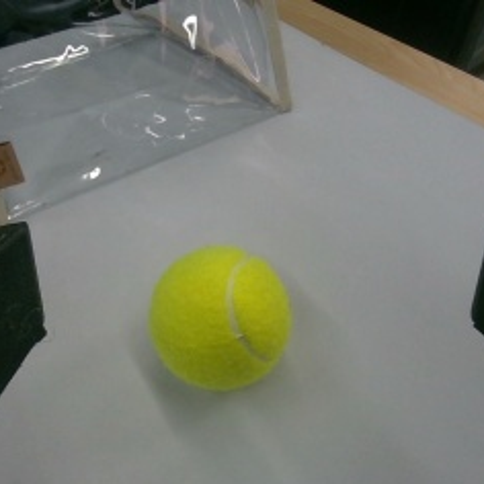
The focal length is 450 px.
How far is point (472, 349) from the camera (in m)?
0.23
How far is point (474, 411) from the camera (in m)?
0.21
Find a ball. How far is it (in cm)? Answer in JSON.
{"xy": [220, 314], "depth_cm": 18.0}
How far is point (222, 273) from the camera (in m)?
0.19
